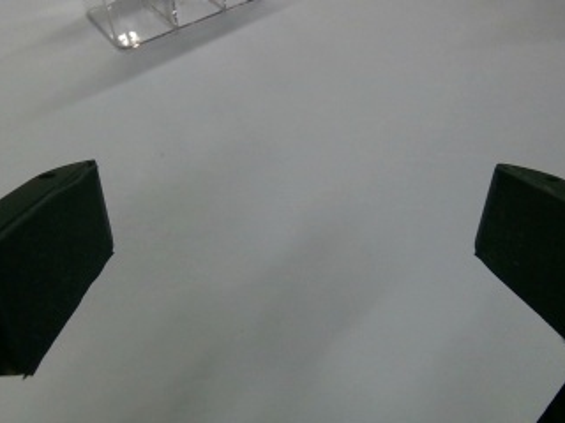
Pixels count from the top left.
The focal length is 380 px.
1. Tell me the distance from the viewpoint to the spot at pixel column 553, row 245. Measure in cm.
7.4
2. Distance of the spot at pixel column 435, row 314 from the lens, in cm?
17.5
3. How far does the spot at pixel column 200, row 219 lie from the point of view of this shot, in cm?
19.0
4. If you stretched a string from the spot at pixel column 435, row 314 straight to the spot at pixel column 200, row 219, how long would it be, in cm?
11.9
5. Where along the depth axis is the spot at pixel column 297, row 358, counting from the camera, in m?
0.159
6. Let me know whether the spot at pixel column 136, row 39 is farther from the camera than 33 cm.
no
